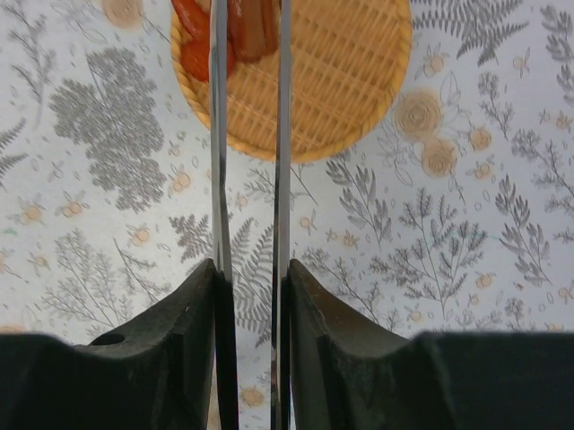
the point at [476, 328] distance from viewpoint: 37.0 centimetres
nearer of the point at [237, 125] and the point at [515, 155]: the point at [237, 125]
the point at [428, 248] distance from viewpoint: 35.2 centimetres
the point at [476, 328]–the point at [117, 196] distance: 34.3 centimetres
the point at [26, 135] distance from lens: 30.0 centimetres
